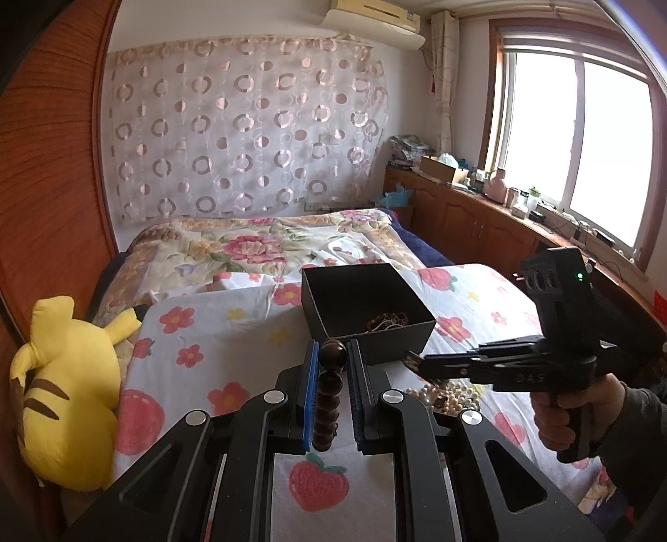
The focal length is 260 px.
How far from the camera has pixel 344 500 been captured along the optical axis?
0.153 m

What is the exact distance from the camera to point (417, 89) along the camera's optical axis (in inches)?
70.52

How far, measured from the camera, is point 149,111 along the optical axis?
117.1 centimetres

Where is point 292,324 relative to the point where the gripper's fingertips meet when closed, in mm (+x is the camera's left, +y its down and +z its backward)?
(52, 18, -195)

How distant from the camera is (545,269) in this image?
15.0cm

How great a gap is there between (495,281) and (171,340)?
1.932 feet

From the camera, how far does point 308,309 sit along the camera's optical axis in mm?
302

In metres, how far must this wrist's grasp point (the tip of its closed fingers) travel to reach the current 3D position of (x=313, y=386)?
0.043

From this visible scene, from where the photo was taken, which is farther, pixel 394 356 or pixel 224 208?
pixel 224 208

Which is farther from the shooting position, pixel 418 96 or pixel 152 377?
pixel 418 96

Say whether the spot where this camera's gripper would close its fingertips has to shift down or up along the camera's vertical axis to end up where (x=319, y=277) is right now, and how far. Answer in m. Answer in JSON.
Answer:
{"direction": "up", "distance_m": 0.043}

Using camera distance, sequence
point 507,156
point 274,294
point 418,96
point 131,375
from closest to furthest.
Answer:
point 131,375
point 274,294
point 507,156
point 418,96

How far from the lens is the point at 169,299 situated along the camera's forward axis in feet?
1.105

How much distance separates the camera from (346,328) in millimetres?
327

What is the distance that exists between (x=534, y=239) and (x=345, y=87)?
1.755 meters

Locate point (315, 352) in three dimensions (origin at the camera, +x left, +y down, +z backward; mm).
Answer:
(8, 30, -110)

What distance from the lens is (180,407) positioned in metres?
0.204

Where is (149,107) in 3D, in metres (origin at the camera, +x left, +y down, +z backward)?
(1.331, -1.273, -1.152)

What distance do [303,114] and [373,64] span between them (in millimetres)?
792

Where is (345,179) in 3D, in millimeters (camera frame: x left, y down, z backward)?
(-108, -894, -2072)

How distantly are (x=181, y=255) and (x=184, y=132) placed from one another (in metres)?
1.186

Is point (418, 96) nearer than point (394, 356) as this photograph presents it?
No

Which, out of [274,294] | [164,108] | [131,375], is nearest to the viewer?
[131,375]

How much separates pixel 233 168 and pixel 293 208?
61.4cm

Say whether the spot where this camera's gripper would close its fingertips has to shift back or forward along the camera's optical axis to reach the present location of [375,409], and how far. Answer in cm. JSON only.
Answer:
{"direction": "back", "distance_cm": 5.6}

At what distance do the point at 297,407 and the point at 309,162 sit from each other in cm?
211.2

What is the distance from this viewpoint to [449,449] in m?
0.061
